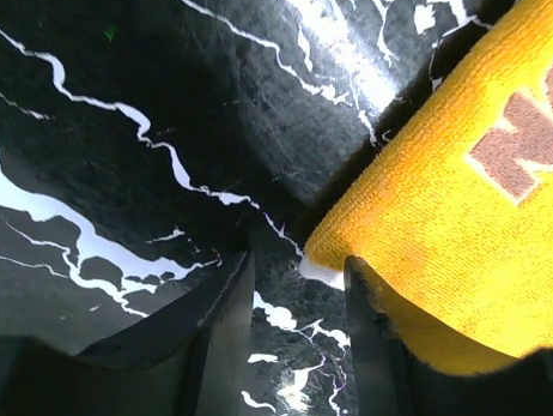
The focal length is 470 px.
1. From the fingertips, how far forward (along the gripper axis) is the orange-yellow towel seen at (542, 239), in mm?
Estimated 19 mm.
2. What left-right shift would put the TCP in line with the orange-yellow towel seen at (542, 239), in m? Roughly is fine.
My estimate is 0.09 m right.
